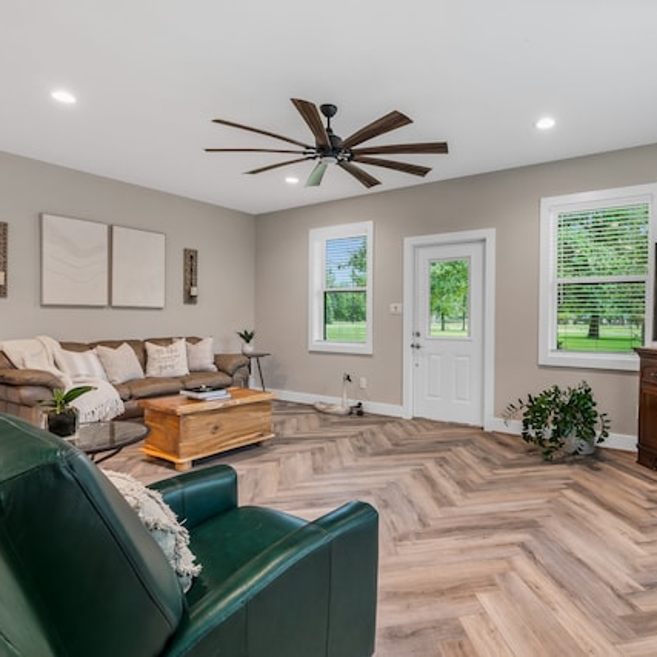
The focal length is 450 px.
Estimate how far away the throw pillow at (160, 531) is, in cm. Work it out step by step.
Opposite edges: (105, 469), (188, 592)
True span ≈ 35.3 cm
Span in pixels = √((188 − 105)² + (592 − 469)²) = 148 px
Depth = focal length × true span ÷ span in pixels = 450 × 35.3 ÷ 148 = 107.3 cm
